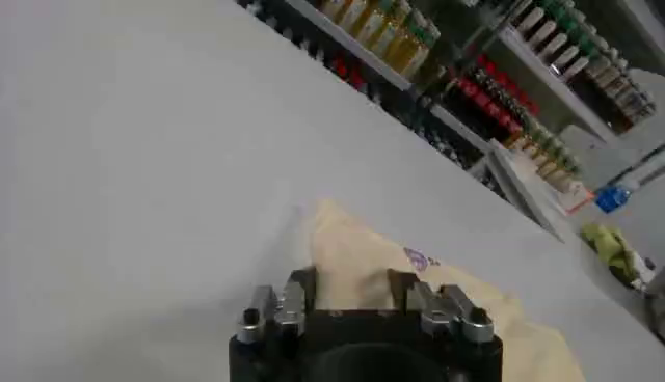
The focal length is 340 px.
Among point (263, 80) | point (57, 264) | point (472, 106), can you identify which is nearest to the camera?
point (57, 264)

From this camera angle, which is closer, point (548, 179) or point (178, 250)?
point (178, 250)

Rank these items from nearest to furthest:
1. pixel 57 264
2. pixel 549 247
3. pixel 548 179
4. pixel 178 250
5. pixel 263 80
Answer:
pixel 57 264, pixel 178 250, pixel 263 80, pixel 549 247, pixel 548 179

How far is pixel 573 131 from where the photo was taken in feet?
5.951

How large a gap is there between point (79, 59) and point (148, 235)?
0.476ft

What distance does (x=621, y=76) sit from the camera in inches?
53.69

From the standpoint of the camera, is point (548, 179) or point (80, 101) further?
point (548, 179)

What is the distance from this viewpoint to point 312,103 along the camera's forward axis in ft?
1.403

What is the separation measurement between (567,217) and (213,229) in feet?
3.990

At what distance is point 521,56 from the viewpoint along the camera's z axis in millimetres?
1301

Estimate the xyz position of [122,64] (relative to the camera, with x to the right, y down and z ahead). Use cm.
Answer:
(-15.8, -9.7, 25.3)

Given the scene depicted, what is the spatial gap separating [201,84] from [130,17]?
3.47 inches

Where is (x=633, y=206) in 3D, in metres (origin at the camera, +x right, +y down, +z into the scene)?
(2.041, 0.073, 2.316)

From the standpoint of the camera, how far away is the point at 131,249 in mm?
167

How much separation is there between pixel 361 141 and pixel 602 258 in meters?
0.990

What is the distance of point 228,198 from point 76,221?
0.087 meters

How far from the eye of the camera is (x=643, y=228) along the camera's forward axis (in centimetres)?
229.6

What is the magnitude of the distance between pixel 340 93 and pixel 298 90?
4.09 inches

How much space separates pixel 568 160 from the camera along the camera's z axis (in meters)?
1.570

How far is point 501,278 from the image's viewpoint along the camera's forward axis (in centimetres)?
42.9

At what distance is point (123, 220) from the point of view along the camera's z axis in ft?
0.570

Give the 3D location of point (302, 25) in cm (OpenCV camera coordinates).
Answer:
(-12.2, -67.7, 136.1)

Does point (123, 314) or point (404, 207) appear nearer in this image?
point (123, 314)
